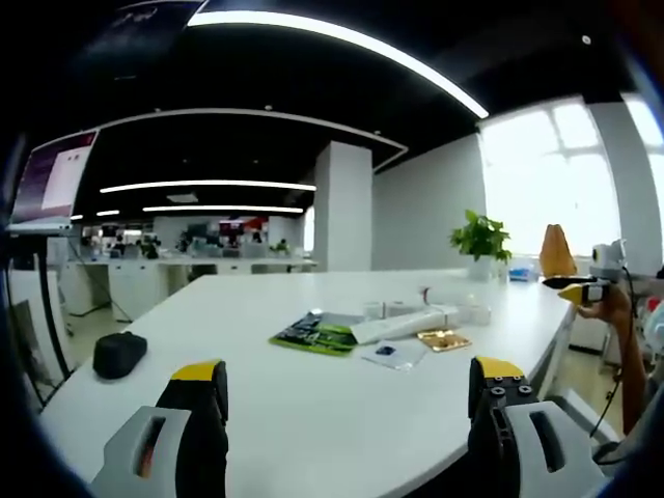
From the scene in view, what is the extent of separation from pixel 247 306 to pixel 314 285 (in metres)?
0.360

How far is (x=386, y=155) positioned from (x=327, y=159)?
3.810ft

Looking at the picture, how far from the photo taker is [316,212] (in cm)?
339.9

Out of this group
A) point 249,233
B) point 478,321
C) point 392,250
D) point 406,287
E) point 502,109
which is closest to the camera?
point 478,321

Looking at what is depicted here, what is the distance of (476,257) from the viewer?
975 mm

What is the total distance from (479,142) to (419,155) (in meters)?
1.182

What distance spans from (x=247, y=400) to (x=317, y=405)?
0.062m

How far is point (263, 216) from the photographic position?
519.7 centimetres

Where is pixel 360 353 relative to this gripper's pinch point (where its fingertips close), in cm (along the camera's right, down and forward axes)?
(2.5, 6.6, 14.0)

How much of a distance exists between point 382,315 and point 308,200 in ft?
16.617

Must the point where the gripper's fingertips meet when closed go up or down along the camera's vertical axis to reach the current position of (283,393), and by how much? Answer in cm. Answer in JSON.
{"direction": "down", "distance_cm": 7.0}

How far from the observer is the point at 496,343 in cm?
25.3

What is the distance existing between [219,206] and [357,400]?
573.5 centimetres

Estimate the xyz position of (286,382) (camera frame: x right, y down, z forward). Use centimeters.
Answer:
(-5.6, 11.9, 19.0)

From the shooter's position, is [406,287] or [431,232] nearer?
[406,287]

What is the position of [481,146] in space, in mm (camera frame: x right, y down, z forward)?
(1835, -1521, 2187)

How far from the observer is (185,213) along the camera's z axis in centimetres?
433.2

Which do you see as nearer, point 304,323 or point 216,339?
point 216,339

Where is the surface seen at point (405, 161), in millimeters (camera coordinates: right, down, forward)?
(1117, -1809, 3561)

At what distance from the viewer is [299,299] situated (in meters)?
0.569

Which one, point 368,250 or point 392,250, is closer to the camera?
point 368,250

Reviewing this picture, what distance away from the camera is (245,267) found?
237.0 cm

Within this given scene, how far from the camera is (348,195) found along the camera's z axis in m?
3.148

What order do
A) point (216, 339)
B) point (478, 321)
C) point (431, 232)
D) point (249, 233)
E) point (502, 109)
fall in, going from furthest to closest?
point (249, 233) → point (431, 232) → point (502, 109) → point (478, 321) → point (216, 339)

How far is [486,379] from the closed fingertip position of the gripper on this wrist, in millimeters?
84

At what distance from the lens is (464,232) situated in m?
1.080

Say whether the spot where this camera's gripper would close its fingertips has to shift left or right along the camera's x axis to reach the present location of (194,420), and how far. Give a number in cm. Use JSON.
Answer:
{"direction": "left", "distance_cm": 4.7}
